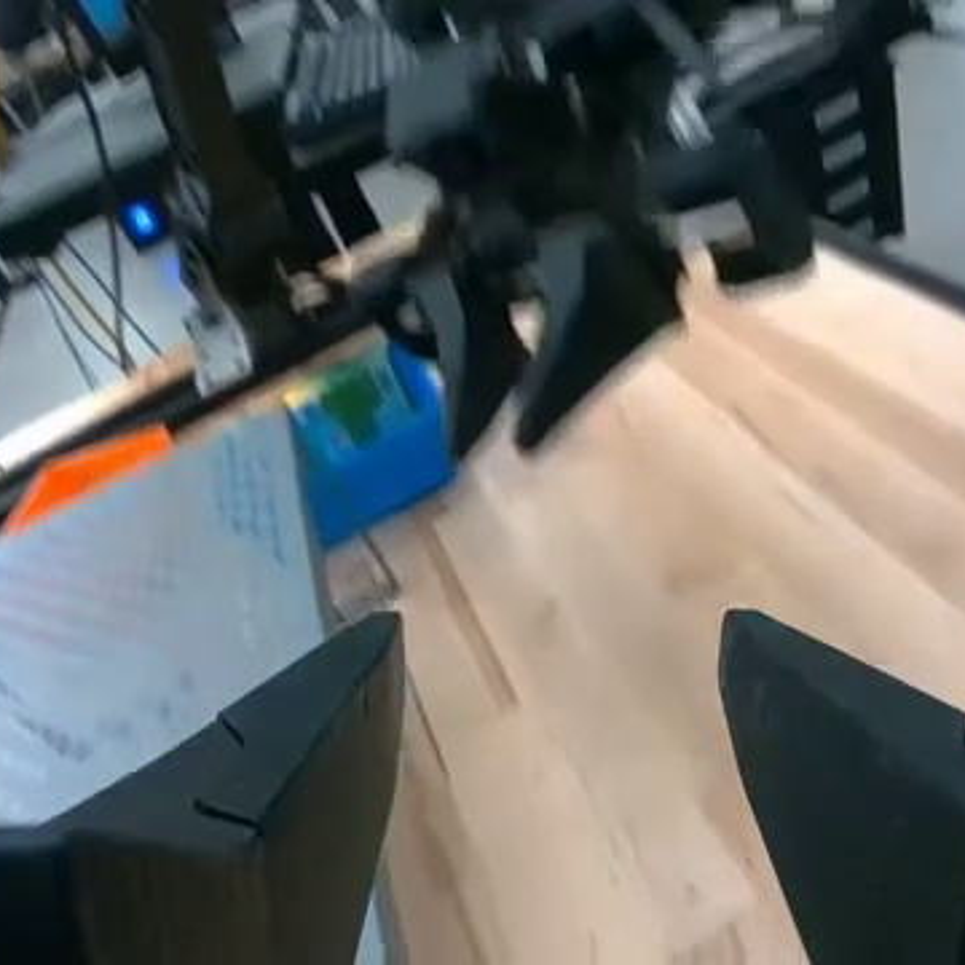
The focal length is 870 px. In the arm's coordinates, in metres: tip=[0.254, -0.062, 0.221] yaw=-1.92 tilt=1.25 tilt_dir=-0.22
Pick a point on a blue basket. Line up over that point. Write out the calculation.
Blue basket: at (368, 481)
Spot straight below the gripper: below the picture
Gap right in the picture ≈ -0.167 m
Gap up in the picture ≈ 0.332 m
Picture right, in the arm's axes = (cos(yaw), sin(yaw)) = (cos(-1.92), sin(-1.92)) = (-0.342, -0.940)
Picture up, in the arm's axes = (-sin(yaw), cos(yaw)) = (0.940, -0.342)
Move = gap right × picture right + gap up × picture up = -0.167 × (-0.342, -0.940) + 0.332 × (0.940, -0.342) = (0.369, 0.043) m
New position = tip + move = (0.254, -0.062) + (0.369, 0.043) = (0.623, -0.019) m
Distance to move = √(0.369² + 0.043²) = 0.371 m
Lined up before the move (within 0.02 m)? 0.371 ≥ 0.02, so no
